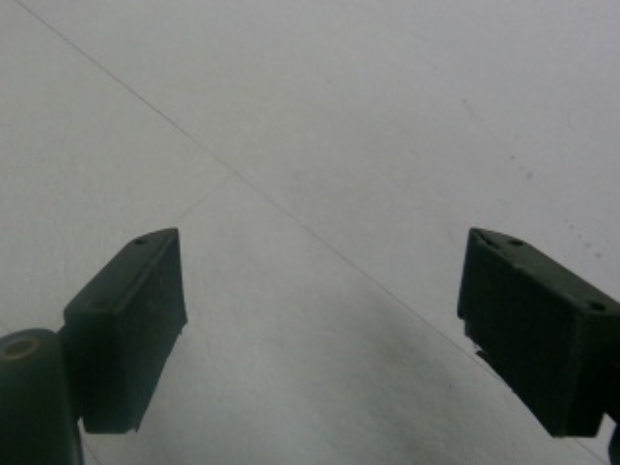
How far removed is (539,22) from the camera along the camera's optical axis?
203 mm

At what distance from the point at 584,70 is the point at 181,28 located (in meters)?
0.184

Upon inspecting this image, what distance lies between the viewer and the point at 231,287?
0.454ft

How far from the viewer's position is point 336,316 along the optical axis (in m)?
0.134

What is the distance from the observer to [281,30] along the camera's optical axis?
201mm

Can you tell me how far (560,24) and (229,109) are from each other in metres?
0.160

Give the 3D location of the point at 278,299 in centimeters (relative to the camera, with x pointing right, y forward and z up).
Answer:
(-1.1, 13.7, -2.2)

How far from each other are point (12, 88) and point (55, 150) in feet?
0.161

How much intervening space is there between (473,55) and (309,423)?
169mm

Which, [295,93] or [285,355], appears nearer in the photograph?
[285,355]

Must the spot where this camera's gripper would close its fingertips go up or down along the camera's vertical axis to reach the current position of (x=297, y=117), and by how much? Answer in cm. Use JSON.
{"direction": "up", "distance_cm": 5.4}

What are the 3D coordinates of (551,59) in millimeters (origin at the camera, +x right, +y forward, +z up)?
(106, 191, 76)

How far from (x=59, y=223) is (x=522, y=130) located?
0.595ft

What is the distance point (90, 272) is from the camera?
0.140 meters

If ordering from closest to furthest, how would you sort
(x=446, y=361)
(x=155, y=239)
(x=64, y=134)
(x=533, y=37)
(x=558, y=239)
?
(x=155, y=239) → (x=446, y=361) → (x=558, y=239) → (x=64, y=134) → (x=533, y=37)

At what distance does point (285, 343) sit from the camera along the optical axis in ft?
0.425

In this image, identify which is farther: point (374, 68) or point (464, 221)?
point (374, 68)

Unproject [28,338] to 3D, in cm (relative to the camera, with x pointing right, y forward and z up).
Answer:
(-4.4, 6.3, -1.7)

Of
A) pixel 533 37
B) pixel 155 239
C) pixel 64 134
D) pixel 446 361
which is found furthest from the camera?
pixel 533 37

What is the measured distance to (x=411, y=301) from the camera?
0.448 ft

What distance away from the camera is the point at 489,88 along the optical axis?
0.182m

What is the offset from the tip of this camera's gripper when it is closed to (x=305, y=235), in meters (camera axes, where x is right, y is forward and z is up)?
(-0.004, 0.035, 0.005)

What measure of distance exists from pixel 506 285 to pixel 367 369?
5.7 cm

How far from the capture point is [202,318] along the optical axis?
13.3cm

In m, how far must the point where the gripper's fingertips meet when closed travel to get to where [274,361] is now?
0.038

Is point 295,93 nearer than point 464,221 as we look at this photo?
No

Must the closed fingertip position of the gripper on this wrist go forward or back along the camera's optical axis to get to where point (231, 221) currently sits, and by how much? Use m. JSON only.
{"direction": "forward", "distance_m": 0.037}
